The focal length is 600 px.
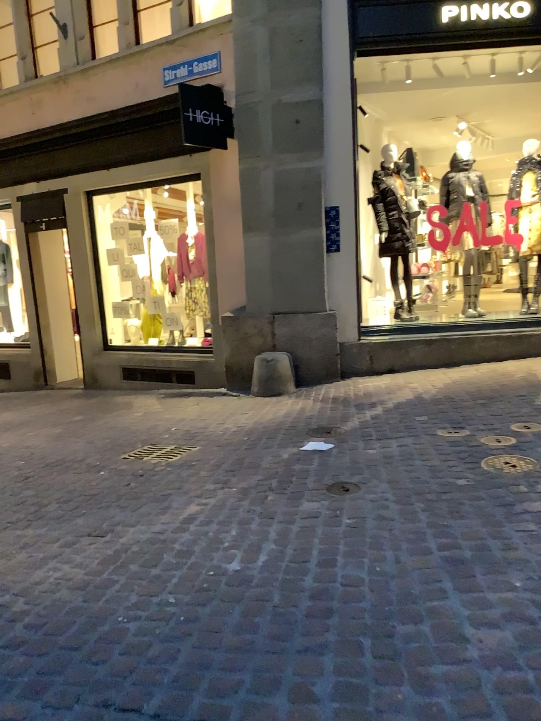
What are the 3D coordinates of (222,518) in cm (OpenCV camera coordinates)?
(-23, 82, 295)

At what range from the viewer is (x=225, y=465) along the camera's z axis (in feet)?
12.5

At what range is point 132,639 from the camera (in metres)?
1.96

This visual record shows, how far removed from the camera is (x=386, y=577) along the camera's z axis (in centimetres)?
221

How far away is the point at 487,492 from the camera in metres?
2.89

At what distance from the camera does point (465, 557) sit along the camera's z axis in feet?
7.52

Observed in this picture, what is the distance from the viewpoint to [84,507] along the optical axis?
10.8 feet

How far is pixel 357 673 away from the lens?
1.70m

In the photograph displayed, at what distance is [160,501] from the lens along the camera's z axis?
10.7 ft

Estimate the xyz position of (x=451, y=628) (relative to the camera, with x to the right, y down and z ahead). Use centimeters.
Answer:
(56, 86, 186)

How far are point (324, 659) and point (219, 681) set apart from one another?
12.3 inches

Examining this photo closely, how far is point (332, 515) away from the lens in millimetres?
2846

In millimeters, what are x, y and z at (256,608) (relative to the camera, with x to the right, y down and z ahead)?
(-45, 890, 2082)

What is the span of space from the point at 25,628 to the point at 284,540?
1.07 metres

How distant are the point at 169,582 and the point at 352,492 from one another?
1.15m

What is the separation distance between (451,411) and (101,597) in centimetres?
298
